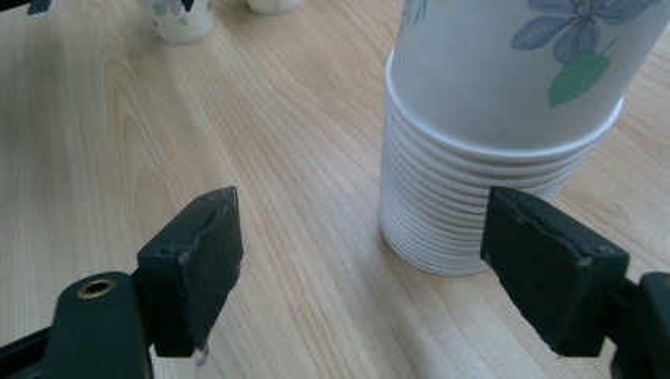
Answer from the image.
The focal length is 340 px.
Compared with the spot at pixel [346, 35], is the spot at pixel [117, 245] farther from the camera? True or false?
false
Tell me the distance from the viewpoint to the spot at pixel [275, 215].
0.202 m
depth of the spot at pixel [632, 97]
0.229 m
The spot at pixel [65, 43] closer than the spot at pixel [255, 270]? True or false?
false
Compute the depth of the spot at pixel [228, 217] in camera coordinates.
0.086 m
